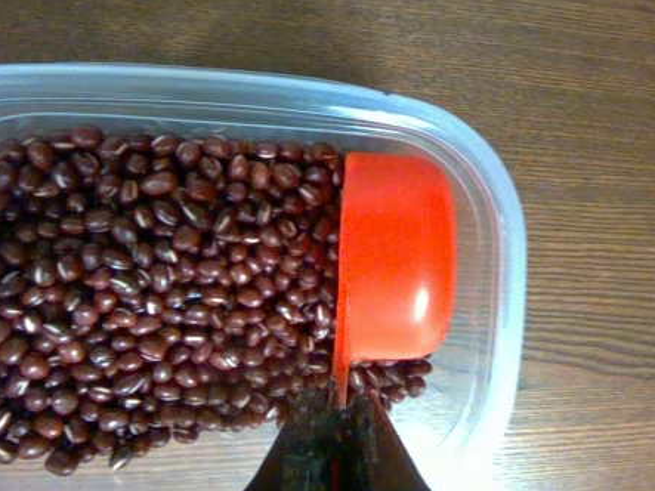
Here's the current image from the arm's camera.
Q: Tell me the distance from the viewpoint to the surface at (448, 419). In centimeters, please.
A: ~21.1 cm
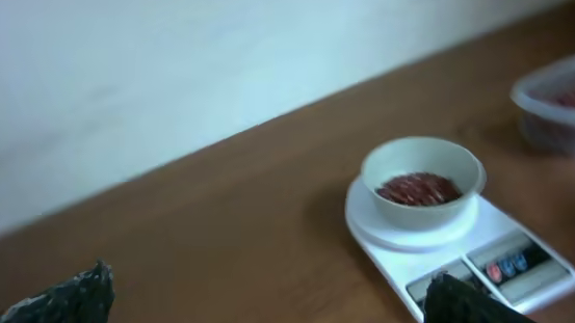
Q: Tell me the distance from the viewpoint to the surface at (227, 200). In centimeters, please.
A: ~52.7 cm
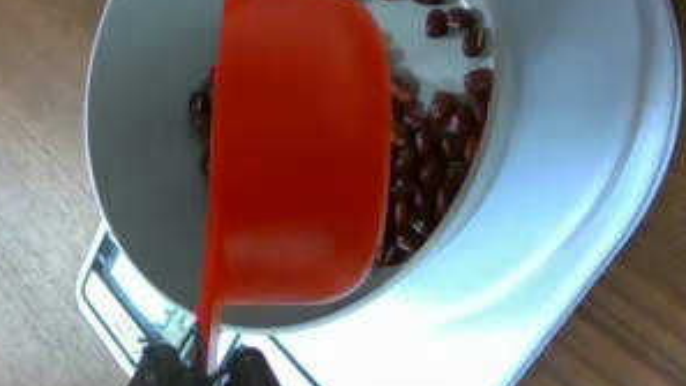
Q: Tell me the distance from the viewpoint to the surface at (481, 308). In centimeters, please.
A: ~20.4 cm
